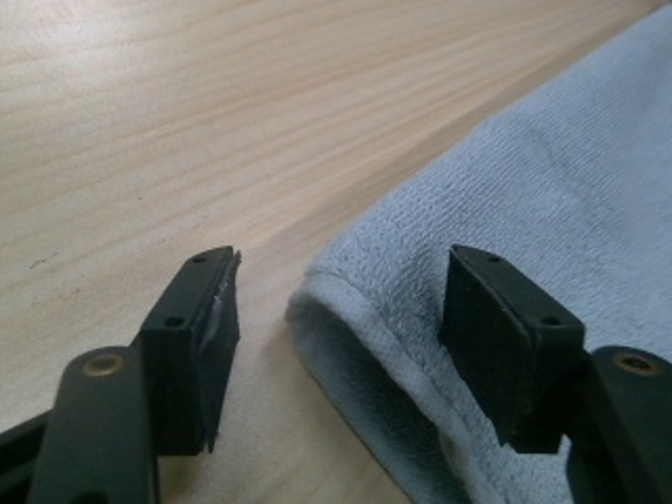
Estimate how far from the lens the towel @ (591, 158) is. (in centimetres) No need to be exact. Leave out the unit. 18
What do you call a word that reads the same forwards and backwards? A palindrome
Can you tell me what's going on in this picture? A black two-fingered gripper is positioned around the corner of a folded light blue towel lying on a pale wooden surface.
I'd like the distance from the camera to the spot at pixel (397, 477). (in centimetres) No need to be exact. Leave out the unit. 10
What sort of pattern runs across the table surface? Wood grain
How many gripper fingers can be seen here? Two
